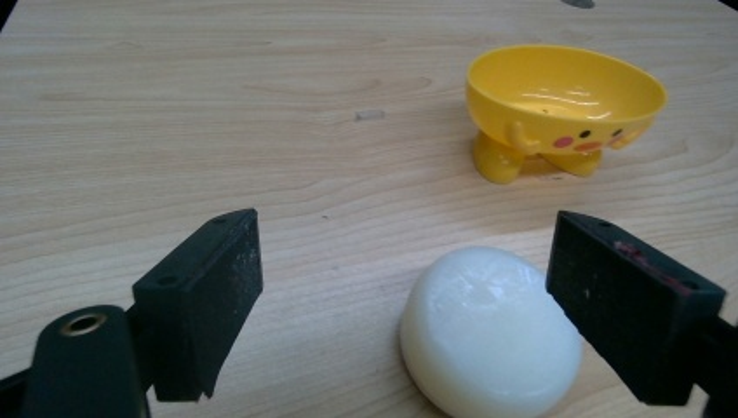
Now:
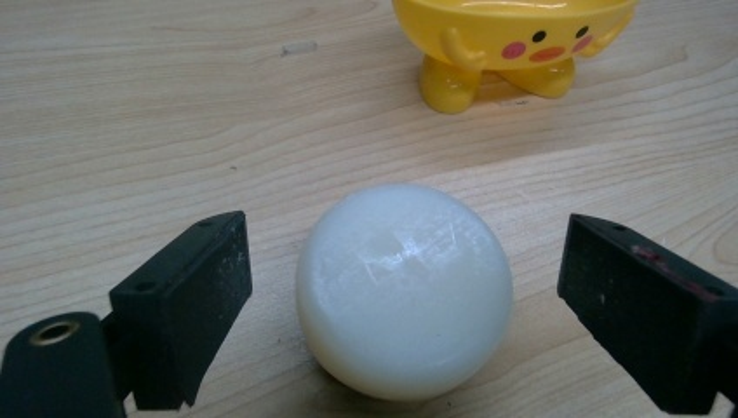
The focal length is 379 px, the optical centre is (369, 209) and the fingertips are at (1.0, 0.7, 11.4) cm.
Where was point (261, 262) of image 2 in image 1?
[356, 301]
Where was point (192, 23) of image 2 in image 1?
[277, 85]
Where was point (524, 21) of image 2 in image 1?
[576, 123]
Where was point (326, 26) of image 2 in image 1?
[390, 97]
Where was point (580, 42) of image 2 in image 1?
[614, 139]
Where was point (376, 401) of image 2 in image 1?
out of view
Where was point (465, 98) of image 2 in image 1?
[514, 172]
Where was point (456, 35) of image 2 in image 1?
[520, 127]
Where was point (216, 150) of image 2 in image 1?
[309, 200]
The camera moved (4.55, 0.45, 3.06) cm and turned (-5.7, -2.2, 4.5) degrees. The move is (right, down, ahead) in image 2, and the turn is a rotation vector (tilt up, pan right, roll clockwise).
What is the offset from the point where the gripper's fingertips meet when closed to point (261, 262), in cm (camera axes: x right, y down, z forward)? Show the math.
Same point in image 1: (356, 301)
Lens distortion: small
Corrected for the turn = (356, 301) rotated by (5.7, 2.2, -4.5) degrees = (376, 262)
Parallax in x = 376 - 261 = 115 px
Pixels from centre = 376 - 369 = 7 px
Depth = (focal length · move right - pixels from centre · move ahead) / parallax = (379 · 4.55 - 7 · 3.06) / 115 = (1724.45 - 21.42) / 115 = 1703.03 / 115 = 14.8 cm
Right of the camera = (x - centre x) · depth / focal length = (261 - 369) · 14.8 / 379 = -4.2 cm
Down from the camera = (y - centre y) · depth / focal length = (262 - 209) · 14.8 / 379 = 2.1 cm
Offset = (right, down, depth) - fingertips = (-4.2, 2.1, 14.8) - (1.0, 0.7, 11.4) = (-5.2, 1.4, 3.4) cm
Between the fingers? no
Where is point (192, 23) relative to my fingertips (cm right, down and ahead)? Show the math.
Same point in image 1: (277, 85)
Lens distortion: small
Corrected for the turn = (277, 85) rotated by (5.7, 2.2, -4.5) degrees = (278, 51)
Parallax in x = 278 - 192 = 86 px
Pixels from centre = 278 - 369 = -91 px
Depth = (focal length · move right - pixels from centre · move ahead) / parallax = (379 · 4.55 - (-91) · 3.06) / 86 = (1724.45 - (-278.46)) / 86 = 2002.91 / 86 = 23.3 cm
Right of the camera = (x - centre x) · depth / focal length = (192 - 369) · 23.3 / 379 = -10.9 cm
Down from the camera = (y - centre y) · depth / focal length = (23 - 209) · 23.3 / 379 = -11.4 cm
Offset = (right, down, depth) - fingertips = (-10.9, -11.4, 23.3) - (1.0, 0.7, 11.4) = (-11.9, -12.1, 11.9) cm
Between the fingers? no
